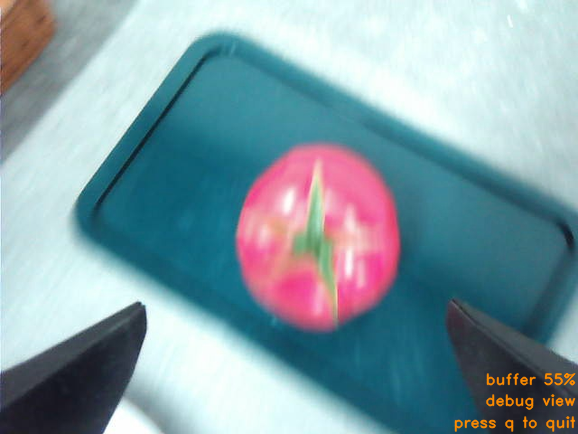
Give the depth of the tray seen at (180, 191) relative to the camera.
24.2 cm.
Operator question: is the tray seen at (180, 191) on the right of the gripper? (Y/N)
N.
